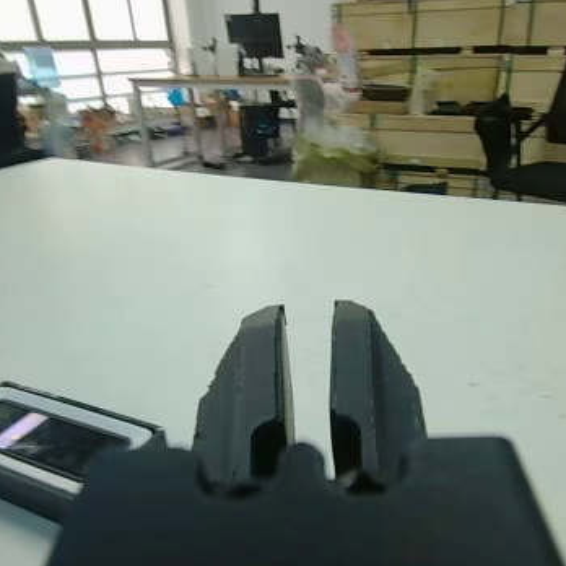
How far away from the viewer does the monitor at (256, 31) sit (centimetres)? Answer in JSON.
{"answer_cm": 328.3}

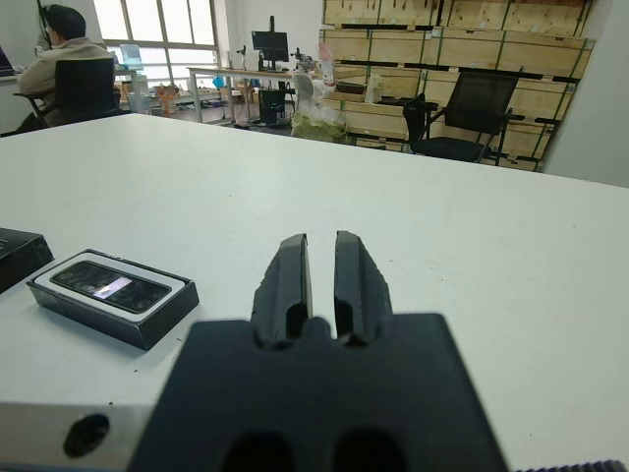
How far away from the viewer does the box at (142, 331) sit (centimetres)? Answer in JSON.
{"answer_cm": 17.6}

